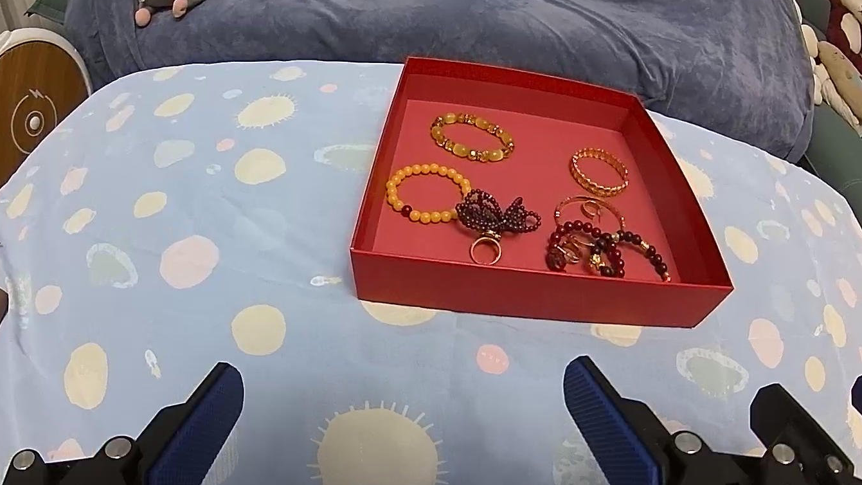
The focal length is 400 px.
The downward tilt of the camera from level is 50°.
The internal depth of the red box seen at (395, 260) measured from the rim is 4.7 centimeters.
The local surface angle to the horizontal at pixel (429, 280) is 90°.
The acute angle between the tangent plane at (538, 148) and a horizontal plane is 1°.
